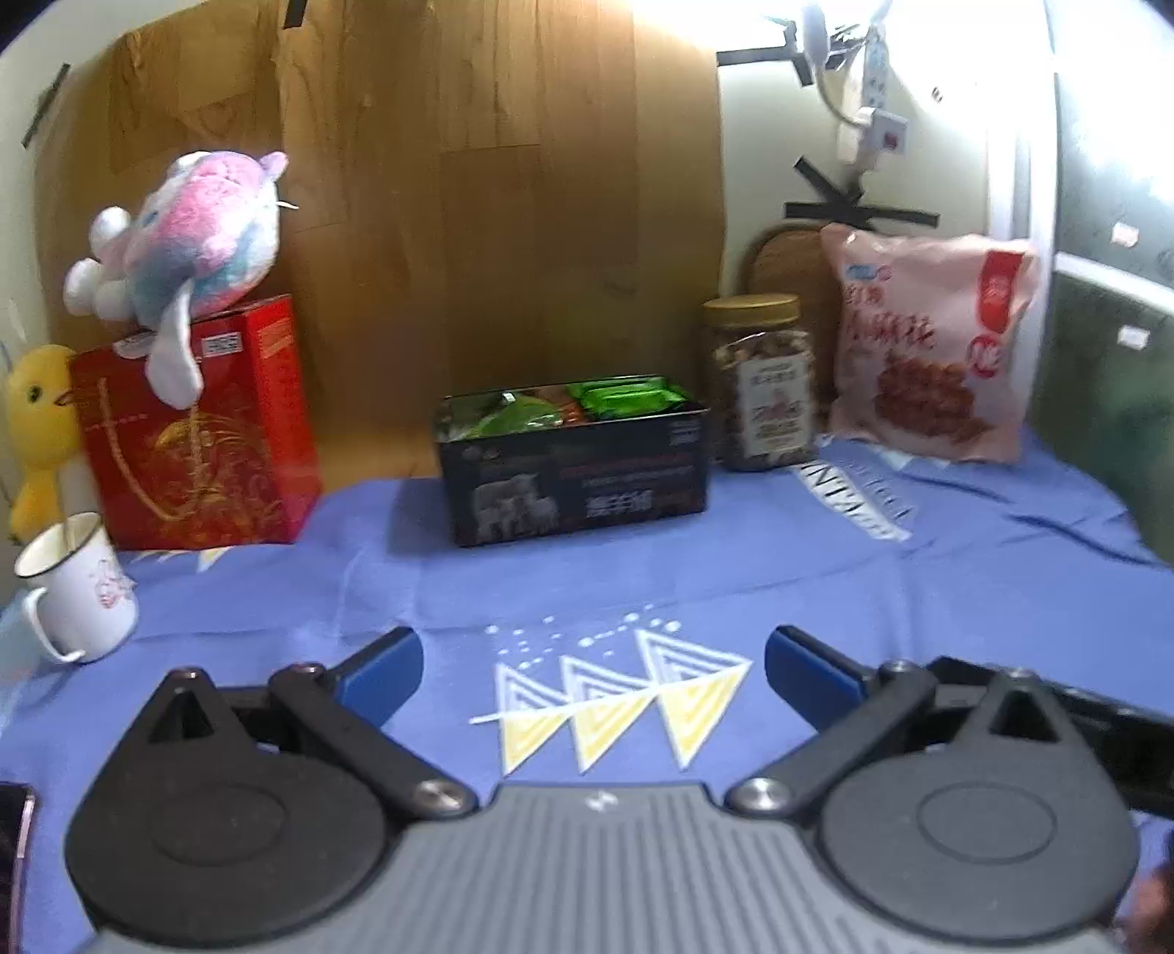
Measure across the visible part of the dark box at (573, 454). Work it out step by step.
Actual span ≈ 19.2 cm
Edges: (442, 474), (706, 435)
Apparent span = √((706 - 442)² + (474 - 435)²) = 267 px
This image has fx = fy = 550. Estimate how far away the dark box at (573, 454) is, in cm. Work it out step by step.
Depth = focal length × actual span / apparent span = 550 × 19.2 / 267 = 39.6 cm
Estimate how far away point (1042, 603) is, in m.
0.29
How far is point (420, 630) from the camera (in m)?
0.31
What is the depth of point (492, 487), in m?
0.38
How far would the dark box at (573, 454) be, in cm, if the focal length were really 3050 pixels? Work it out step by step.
Depth = focal length × actual span / apparent span = 3050 × 19.2 / 267 = 219.3 cm
